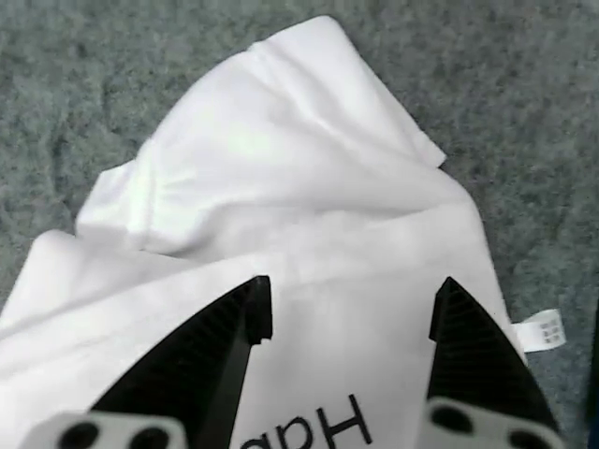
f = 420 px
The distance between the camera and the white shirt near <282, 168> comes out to 173 mm.
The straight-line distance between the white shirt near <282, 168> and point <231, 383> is 95 mm.
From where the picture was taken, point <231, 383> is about 99 mm away.
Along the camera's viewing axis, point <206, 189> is 171 mm out.
